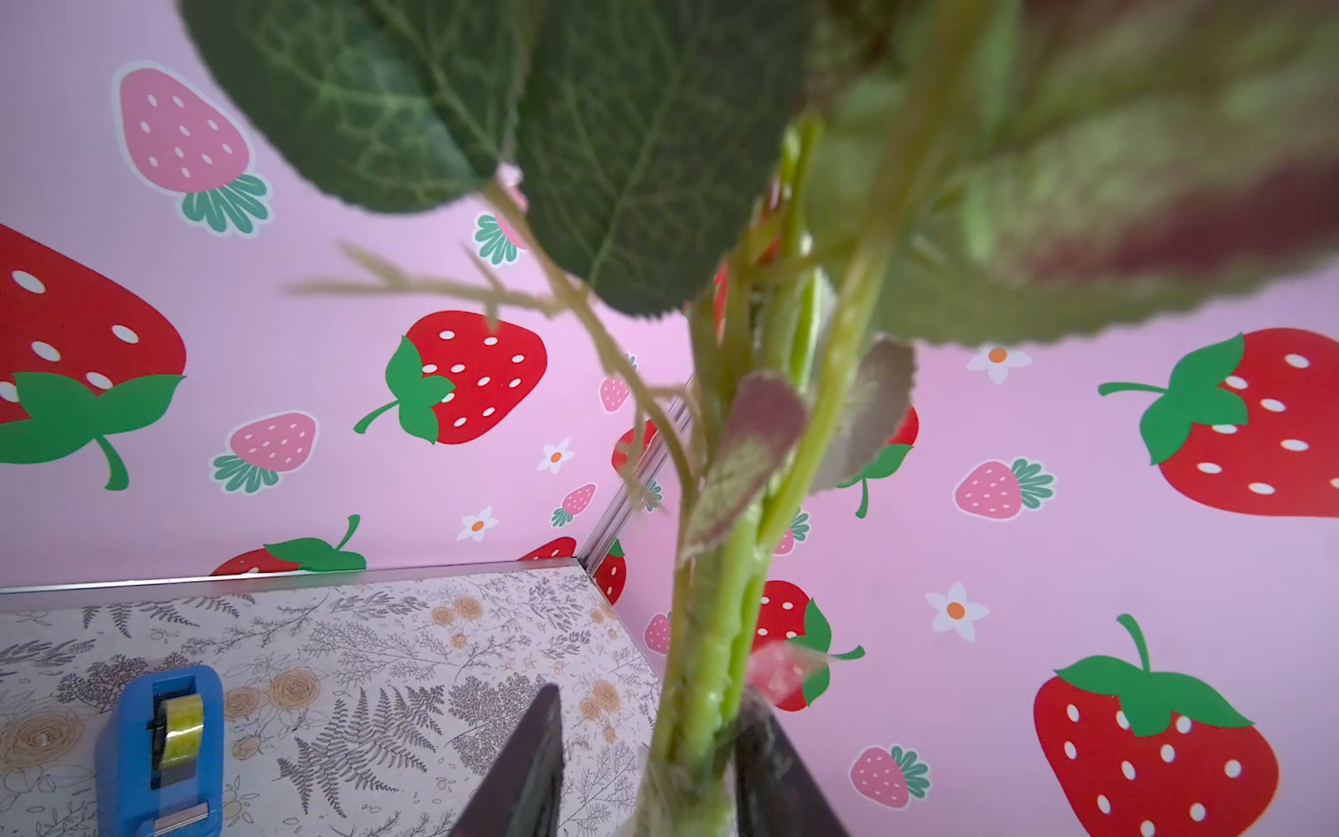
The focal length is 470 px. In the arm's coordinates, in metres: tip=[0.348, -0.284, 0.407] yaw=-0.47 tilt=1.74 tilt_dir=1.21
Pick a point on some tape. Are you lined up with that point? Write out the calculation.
Tape: at (180, 727)
Spot straight below the gripper: (654, 699)
Offset right in the picture ≈ -0.176 m
Offset up in the picture ≈ 0.180 m (measured parallel to the ground, though from here the point appears below the landing spot)
Picture right, in the arm's axes = (cos(yaw), sin(yaw)) = (cos(-0.47), sin(-0.47)) = (0.892, -0.453)
Picture up, in the arm's axes = (-sin(yaw), cos(yaw)) = (0.453, 0.892)
Move = offset right × picture right + offset up × picture up = -0.176 × (0.892, -0.453) + 0.180 × (0.453, 0.892) = (-0.075, 0.240) m
New position = tip + move = (0.348, -0.284) + (-0.075, 0.240) = (0.273, -0.044) m
Distance to move = √((-0.075)² + 0.240²) = 0.251 m
Lined up (within 0.02 m)? 0.251 ≥ 0.02, so no
